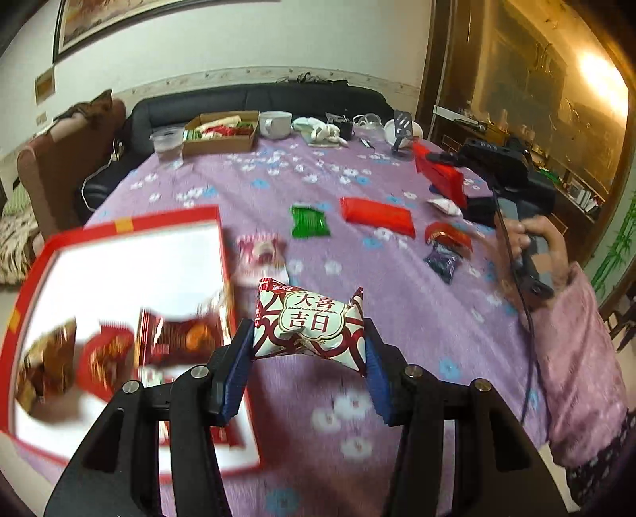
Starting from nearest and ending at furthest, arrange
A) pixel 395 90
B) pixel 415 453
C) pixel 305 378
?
1. pixel 415 453
2. pixel 305 378
3. pixel 395 90

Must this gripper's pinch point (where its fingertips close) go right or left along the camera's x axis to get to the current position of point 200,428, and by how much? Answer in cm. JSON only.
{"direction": "left", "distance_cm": 2.8}

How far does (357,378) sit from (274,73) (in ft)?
6.062

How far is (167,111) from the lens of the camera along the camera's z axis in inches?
45.83

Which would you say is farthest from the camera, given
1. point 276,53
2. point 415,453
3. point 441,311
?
point 276,53

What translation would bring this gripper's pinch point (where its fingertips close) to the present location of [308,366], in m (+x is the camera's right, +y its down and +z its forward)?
(0.002, 0.044, 0.041)

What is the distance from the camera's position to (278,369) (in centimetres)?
16.8

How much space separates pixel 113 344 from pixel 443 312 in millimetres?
288

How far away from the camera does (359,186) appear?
398 millimetres

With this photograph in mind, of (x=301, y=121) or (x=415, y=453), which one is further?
(x=301, y=121)

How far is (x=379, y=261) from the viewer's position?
269 mm

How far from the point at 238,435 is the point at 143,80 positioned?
2.071 m

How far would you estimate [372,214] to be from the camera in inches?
12.39

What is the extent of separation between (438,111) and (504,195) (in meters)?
1.447

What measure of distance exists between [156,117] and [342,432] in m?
1.762

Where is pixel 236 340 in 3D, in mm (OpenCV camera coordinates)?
(-29, 33, 95)

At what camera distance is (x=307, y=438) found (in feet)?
0.424

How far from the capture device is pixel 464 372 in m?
0.166

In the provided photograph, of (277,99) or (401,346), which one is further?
(277,99)

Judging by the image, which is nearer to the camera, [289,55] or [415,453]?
[415,453]

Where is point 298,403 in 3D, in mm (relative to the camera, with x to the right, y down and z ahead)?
(-5, 98, 149)

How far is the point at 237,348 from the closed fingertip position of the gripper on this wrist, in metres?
0.048

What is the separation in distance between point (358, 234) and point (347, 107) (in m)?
1.500

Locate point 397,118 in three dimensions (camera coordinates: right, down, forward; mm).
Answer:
(233, -363, 520)

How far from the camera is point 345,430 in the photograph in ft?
0.441

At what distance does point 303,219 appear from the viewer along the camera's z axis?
289 millimetres

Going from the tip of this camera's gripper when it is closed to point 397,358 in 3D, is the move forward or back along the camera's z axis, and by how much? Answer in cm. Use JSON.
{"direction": "back", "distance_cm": 4.7}
